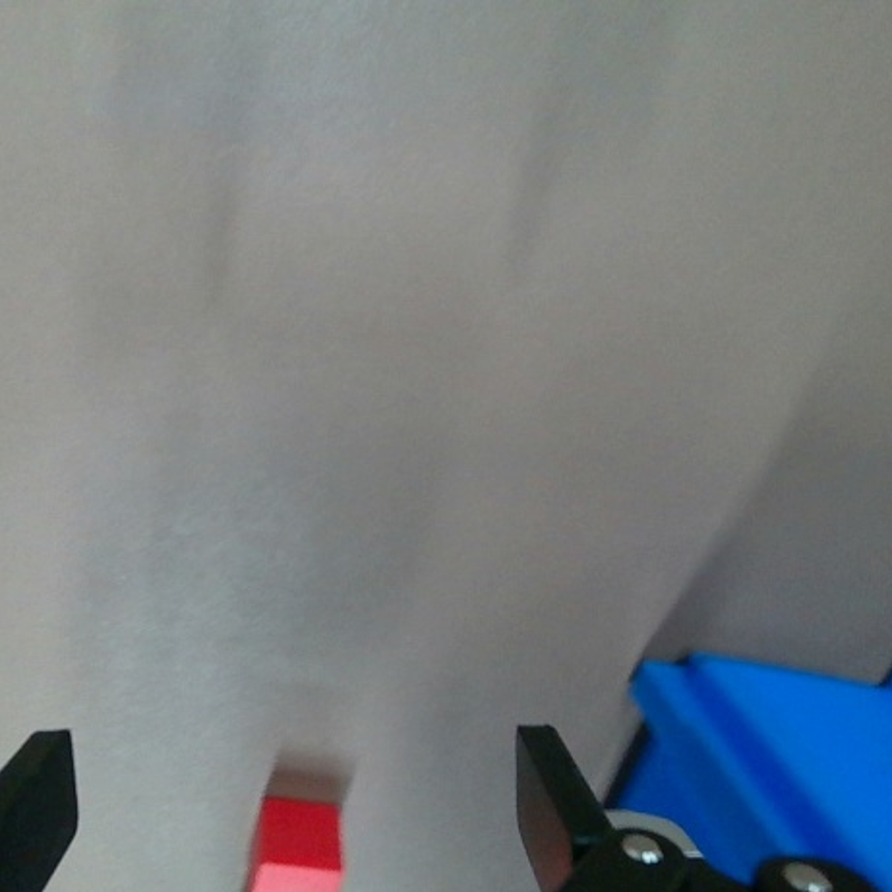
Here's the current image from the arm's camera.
Relative to my fingers, the blue bin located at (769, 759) is on my right.
The axial distance from the jaws to the red cube is 122 millimeters.
Pointing the fingers straight at the red cube calls for a shift of 8 millimeters left and 116 millimeters down.
The gripper's remaining advance to be level with the blue bin is 78 millimeters.
